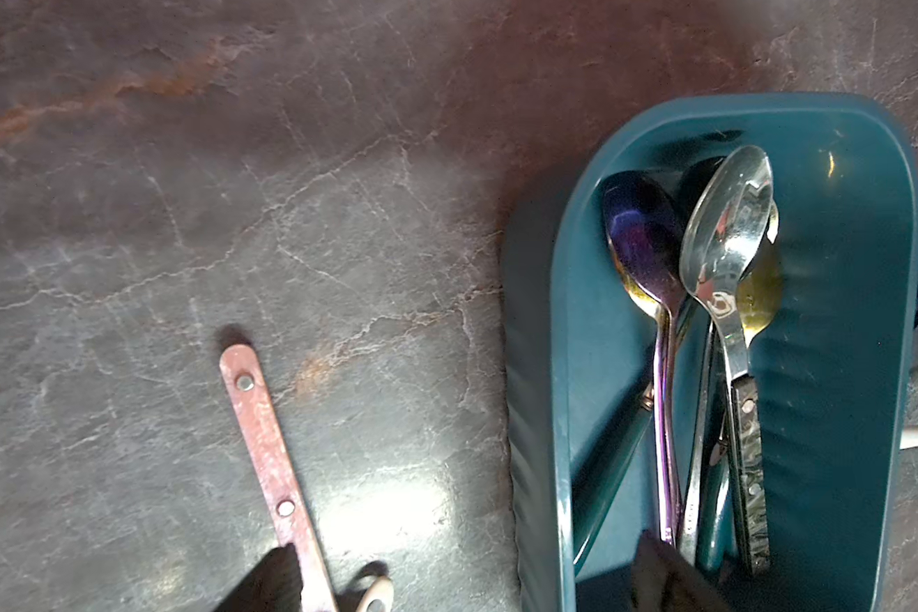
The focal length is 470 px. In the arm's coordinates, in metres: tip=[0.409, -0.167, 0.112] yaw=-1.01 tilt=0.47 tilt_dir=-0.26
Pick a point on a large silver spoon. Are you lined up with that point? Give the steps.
Large silver spoon: at (728, 224)
Going straight down, the gripper lands at: (383, 401)
Gap right in the image ≈ 0.128 m
Gap up in the image ≈ 0.064 m
Image right, in the arm's axes = (cos(yaw), sin(yaw)) = (cos(-1.01), sin(-1.01)) = (0.532, -0.847)
Image up, in the arm's axes = (-sin(yaw), cos(yaw)) = (0.847, 0.532)
Move = gap right × image right + gap up × image up = 0.128 × (0.532, -0.847) + 0.064 × (0.847, 0.532) = (0.122, -0.074) m
Target = tip + move = (0.409, -0.167) + (0.122, -0.074) = (0.531, -0.241) m
Distance to move = √(0.122² + (-0.074)²) = 0.143 m
Lined up (within 0.02 m)? 0.143 ≥ 0.02, so no
